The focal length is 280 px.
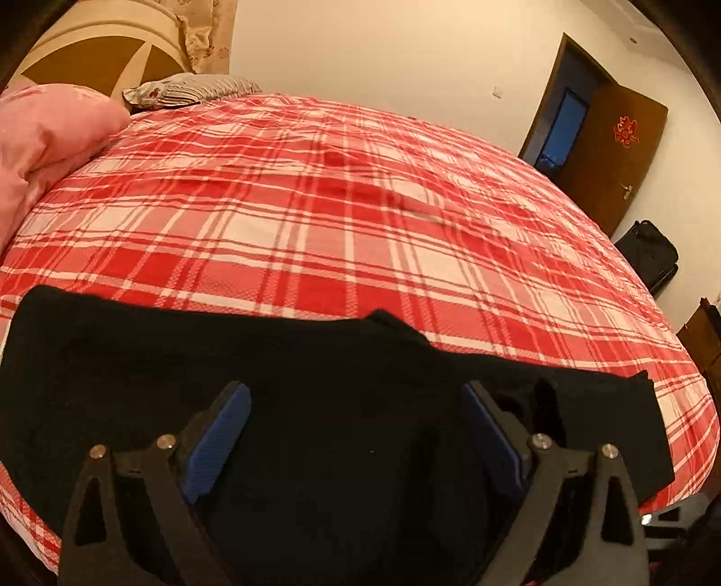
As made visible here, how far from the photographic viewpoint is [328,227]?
0.238 m

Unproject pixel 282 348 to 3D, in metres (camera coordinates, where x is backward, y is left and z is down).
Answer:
(-0.133, 0.034, 0.020)

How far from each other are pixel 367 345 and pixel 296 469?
0.237ft

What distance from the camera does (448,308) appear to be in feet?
0.662

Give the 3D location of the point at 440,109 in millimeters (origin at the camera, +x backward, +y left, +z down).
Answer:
(-1681, -695, -1556)

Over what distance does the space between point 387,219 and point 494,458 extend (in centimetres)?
24.5

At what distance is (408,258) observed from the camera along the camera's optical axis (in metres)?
0.233

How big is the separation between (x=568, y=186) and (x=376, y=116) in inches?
104.03

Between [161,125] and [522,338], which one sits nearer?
[522,338]

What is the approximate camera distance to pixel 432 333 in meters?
0.180

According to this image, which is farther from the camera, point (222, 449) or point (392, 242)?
point (392, 242)

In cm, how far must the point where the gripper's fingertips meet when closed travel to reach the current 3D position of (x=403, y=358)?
3.2

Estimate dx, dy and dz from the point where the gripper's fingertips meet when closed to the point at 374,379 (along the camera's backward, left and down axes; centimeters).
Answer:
(-0.4, -1.1, 0.1)

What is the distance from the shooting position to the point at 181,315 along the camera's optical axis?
130mm

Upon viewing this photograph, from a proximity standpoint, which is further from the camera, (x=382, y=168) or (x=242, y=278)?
(x=382, y=168)

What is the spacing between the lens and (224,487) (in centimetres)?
8.8

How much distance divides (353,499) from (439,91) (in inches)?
93.71

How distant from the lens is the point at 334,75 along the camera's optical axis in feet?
4.726

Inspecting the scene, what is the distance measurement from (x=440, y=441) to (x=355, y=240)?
172 mm

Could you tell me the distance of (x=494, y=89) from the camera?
1.498m

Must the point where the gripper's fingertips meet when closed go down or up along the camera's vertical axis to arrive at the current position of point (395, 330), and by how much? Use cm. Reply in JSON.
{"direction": "up", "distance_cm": 2.2}

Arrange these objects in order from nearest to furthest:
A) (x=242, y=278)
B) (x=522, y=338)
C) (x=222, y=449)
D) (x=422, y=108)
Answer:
(x=222, y=449), (x=242, y=278), (x=522, y=338), (x=422, y=108)

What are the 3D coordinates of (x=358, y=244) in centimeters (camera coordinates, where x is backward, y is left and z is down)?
(-23.0, -0.5, -5.4)

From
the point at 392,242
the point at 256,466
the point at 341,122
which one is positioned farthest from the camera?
the point at 341,122

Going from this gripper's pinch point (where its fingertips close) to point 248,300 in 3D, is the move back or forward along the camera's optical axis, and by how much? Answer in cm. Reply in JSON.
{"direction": "forward", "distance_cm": 3.6}

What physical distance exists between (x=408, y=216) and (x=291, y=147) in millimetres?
239

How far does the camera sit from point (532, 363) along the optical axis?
18.5cm
